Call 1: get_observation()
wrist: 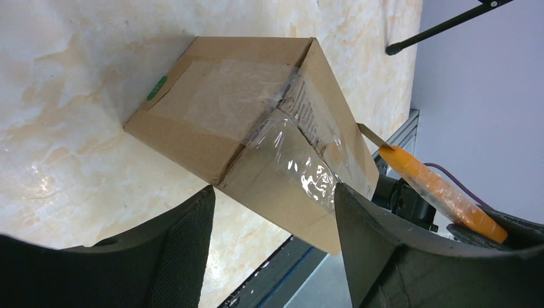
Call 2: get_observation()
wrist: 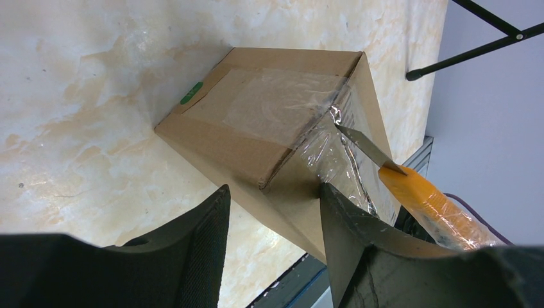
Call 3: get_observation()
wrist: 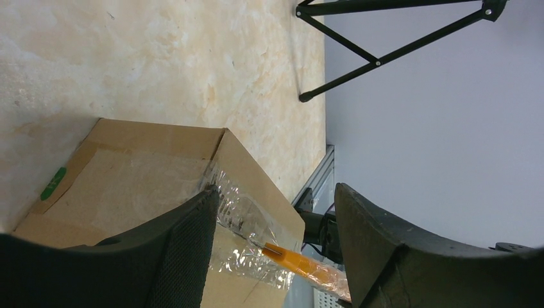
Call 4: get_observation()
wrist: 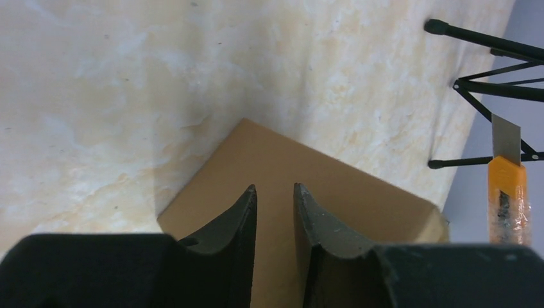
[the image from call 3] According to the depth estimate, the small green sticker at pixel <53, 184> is 18.1 cm from the camera.
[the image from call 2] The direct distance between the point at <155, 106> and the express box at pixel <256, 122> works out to 9.0 cm.
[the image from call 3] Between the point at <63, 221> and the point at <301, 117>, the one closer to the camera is the point at <63, 221>.
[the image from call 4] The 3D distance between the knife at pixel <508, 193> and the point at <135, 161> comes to 28.5 cm.
